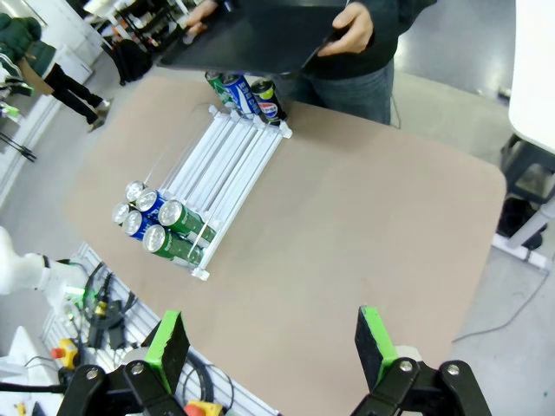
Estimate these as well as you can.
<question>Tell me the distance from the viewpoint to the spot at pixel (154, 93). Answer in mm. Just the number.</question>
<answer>969</answer>
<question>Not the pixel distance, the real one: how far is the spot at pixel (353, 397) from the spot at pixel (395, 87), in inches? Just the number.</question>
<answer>70</answer>
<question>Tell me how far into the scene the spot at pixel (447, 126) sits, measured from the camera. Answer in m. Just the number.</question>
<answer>1.52</answer>
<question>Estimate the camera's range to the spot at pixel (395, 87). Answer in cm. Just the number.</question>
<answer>172</answer>
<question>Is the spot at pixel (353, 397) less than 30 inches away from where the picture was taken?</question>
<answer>yes</answer>
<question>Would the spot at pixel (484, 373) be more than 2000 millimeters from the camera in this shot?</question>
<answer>no</answer>
